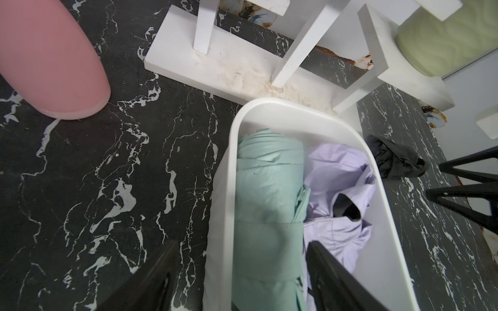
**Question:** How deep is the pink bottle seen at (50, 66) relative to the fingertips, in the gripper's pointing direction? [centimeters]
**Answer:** 10.8 centimeters

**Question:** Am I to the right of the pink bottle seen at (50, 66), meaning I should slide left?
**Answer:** Yes

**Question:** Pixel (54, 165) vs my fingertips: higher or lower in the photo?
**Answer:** Higher

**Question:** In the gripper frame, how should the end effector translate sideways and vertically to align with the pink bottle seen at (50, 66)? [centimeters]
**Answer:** 17.2 centimeters to the left, 8.2 centimeters up

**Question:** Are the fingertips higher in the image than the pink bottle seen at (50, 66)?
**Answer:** No

